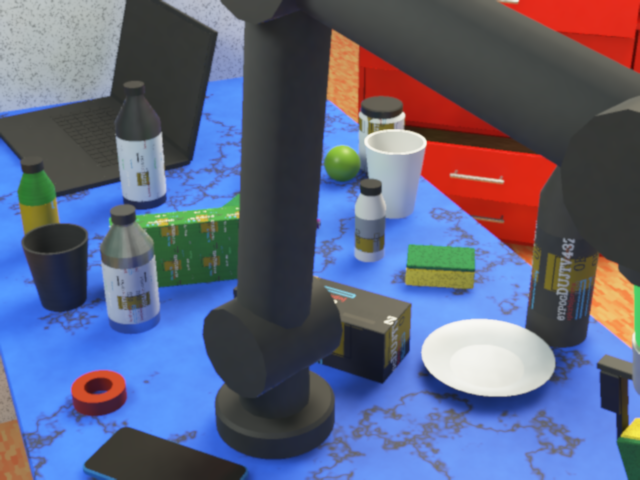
The ball located at [342, 163] is how far from the camera?
around 1.60 m

Please report the distance between the lens and the bottle located at [36, 195].
around 1.38 m

How far does the camera sit from the spot at [624, 52]?
around 2.50 m

I need to know: is the spot at [363, 43] nearer the camera than the spot at [432, 303] is? Answer yes or no.
yes

